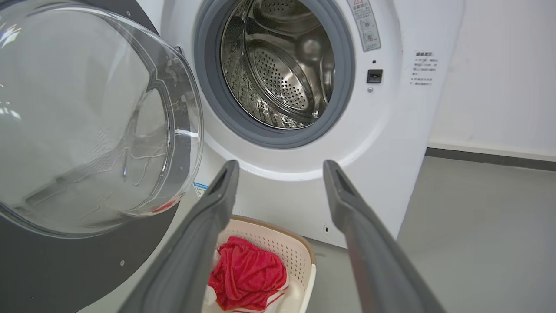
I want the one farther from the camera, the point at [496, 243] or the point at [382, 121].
The point at [496, 243]
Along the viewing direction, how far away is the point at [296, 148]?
Roughly 19.3 inches
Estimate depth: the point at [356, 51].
Roughly 13.5 inches
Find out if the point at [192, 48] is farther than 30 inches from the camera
No
